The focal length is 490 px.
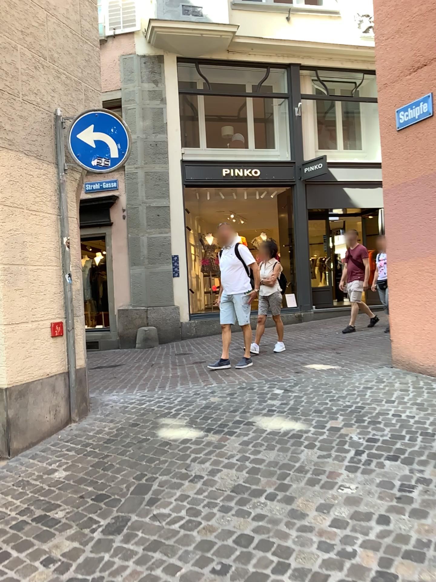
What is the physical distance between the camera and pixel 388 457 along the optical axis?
2.97m

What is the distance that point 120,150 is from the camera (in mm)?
4258

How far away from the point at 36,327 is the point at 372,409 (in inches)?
107

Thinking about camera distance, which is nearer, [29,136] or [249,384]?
[29,136]

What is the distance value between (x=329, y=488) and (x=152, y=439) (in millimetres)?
1500

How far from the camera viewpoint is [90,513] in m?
2.71

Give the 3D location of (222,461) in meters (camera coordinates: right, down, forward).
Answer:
(0.02, 1.12, 3.17)

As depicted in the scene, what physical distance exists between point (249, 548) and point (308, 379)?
8.35 ft

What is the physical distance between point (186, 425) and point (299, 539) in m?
1.70

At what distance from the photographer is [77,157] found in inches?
166

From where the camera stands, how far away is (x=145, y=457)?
133 inches

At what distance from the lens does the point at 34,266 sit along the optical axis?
12.7ft

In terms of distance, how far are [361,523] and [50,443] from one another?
2.45 metres

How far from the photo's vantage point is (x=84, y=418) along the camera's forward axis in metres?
4.30

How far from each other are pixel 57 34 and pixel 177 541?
423cm

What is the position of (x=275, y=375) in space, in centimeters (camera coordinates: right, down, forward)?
(57, 87, 494)

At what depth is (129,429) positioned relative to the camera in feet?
12.8

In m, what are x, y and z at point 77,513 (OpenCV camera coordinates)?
(-0.79, 1.25, 2.72)

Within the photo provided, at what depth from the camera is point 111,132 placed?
4.22 meters

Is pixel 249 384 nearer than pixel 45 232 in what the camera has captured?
No
